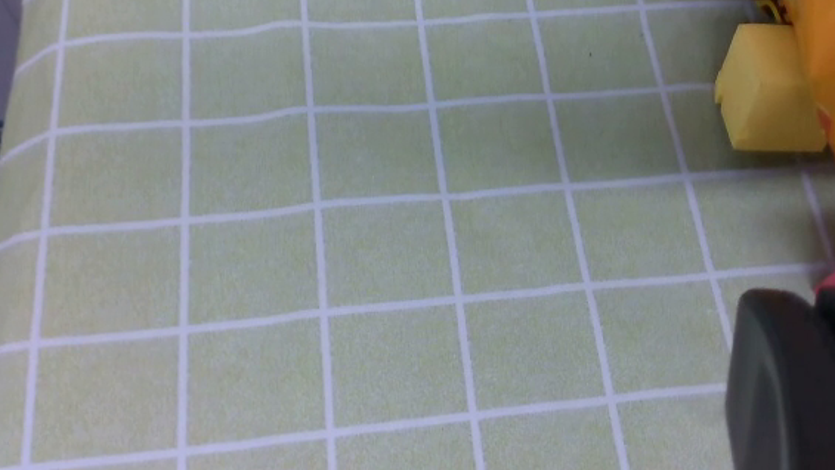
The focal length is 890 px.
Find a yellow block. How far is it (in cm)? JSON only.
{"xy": [770, 89], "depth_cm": 33.7}
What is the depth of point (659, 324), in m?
0.33
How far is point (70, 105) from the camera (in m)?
0.35
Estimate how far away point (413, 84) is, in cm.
36.8
